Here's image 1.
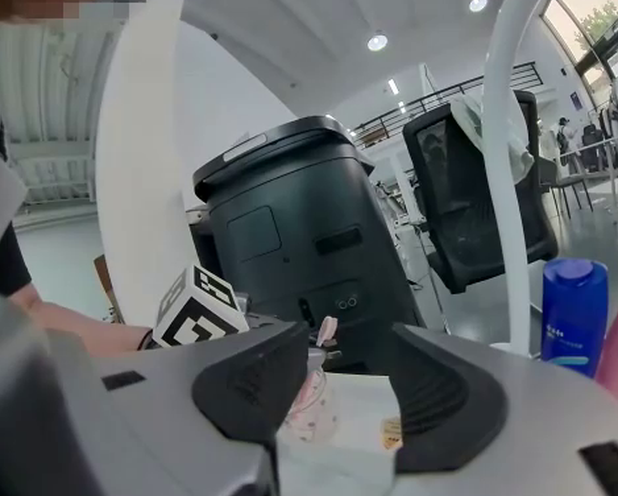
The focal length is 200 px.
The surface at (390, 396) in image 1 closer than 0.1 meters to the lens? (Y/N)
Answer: N
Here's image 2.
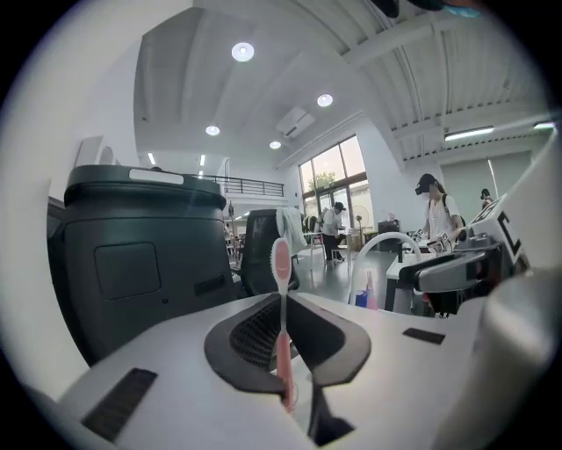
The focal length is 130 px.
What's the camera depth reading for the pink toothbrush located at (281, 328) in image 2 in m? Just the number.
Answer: 0.097
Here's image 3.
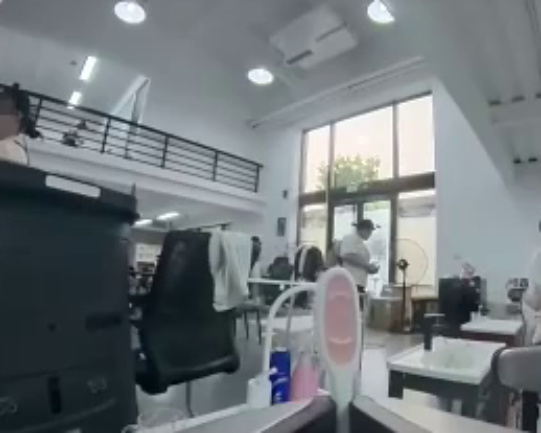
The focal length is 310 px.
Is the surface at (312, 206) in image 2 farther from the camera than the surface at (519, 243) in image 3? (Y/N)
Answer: Y
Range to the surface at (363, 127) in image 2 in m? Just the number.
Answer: 3.643
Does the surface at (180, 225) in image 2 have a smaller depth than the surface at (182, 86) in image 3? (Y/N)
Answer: Y
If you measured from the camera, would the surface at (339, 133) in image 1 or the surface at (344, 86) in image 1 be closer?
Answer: surface at (339, 133) in image 1
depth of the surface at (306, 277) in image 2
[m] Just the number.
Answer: 2.314
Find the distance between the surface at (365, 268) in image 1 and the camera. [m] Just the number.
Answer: 0.498
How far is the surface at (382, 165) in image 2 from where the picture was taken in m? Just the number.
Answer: 3.424
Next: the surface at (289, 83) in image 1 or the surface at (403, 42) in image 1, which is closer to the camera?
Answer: surface at (403, 42) in image 1
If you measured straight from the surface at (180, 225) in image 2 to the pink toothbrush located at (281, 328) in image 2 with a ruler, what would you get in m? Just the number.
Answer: 0.368
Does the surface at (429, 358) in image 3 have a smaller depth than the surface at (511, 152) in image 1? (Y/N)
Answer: N
